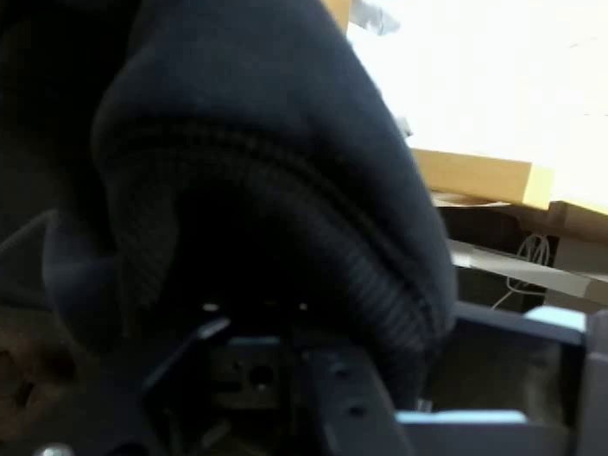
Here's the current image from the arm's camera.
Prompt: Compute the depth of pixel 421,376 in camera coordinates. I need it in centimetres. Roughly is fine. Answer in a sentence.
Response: It's roughly 12 centimeters from the lens.

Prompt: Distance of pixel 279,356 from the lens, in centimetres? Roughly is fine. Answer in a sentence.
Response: It's roughly 12 centimeters from the lens.

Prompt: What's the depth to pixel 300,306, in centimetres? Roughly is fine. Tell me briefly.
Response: Roughly 13 centimeters from the viewpoint.

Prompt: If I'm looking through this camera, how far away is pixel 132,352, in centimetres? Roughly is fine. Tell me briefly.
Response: Depth: 11 centimeters.

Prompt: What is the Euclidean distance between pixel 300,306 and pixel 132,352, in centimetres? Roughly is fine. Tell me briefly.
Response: Best guess: 4 centimeters.

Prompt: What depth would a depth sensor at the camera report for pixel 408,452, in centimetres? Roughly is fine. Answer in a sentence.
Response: It's 8 centimeters away.

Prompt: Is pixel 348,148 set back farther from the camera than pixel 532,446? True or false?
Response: true

